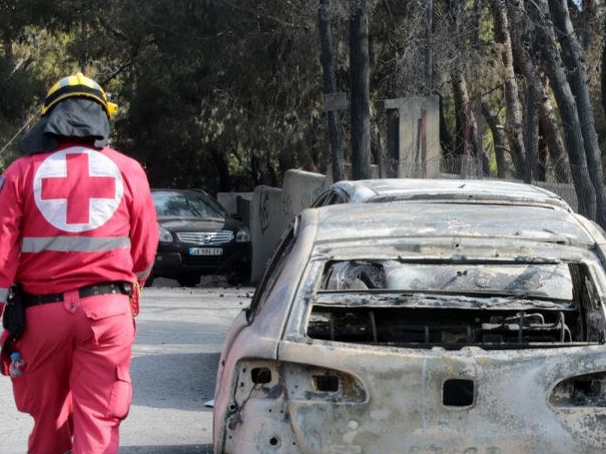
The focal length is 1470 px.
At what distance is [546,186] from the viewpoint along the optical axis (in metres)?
16.4

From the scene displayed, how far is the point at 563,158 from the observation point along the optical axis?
25.0 meters

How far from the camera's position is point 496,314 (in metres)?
6.83

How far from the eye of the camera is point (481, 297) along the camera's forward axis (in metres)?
6.19

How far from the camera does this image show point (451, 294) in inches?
241

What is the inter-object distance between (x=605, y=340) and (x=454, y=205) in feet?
4.67

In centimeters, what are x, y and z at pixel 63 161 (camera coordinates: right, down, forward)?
(-95, -26, 589)

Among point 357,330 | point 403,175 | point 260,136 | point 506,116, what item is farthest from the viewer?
point 260,136

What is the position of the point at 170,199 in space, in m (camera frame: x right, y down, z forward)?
(-2.19, -0.46, 24.43)

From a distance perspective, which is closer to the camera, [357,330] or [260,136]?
[357,330]

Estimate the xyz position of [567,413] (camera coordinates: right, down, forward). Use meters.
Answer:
(0.96, 0.68, 5.28)

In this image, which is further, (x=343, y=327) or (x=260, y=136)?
(x=260, y=136)

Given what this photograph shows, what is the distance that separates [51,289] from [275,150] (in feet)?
91.9

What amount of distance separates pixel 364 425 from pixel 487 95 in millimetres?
23779

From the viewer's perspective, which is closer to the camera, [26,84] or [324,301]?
[324,301]

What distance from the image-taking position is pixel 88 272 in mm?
5813

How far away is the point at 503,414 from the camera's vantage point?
524 cm

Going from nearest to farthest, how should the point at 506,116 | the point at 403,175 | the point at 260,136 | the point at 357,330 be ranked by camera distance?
the point at 357,330 → the point at 403,175 → the point at 506,116 → the point at 260,136

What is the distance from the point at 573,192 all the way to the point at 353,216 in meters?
10.2

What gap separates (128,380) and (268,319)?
709 millimetres

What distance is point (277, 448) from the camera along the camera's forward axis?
5.29 m

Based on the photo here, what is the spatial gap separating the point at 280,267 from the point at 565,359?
4.79 feet

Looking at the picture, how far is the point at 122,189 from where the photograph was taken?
5970mm
